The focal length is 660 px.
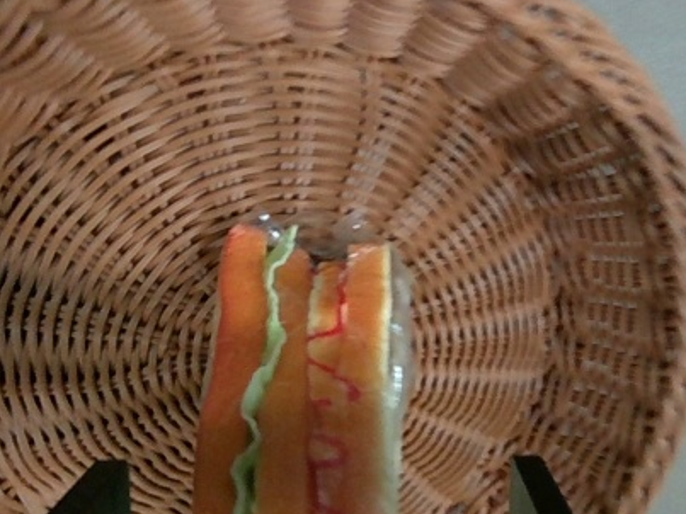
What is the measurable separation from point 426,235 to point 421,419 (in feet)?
0.252

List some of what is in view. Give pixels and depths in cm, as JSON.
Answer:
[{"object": "sandwich", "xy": [302, 424], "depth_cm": 16.2}]

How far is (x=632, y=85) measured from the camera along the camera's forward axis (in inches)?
7.71

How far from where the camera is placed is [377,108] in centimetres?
22.0

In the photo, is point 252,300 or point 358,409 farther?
point 252,300

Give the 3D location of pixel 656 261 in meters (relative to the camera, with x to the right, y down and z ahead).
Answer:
(0.111, 0.002, 0.225)

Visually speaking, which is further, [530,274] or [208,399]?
[530,274]

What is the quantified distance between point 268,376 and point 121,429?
3.73 inches

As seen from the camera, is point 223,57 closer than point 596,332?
Yes

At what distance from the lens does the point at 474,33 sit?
197 millimetres

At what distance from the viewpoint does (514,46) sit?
196 millimetres

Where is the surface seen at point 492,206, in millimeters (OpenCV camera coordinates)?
(56, -19, 241)

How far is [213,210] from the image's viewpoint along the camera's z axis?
223mm

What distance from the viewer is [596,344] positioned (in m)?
0.255

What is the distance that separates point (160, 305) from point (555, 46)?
154 millimetres

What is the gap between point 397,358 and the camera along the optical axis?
0.627ft

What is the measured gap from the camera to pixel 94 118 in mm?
203

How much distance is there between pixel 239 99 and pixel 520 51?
0.294ft
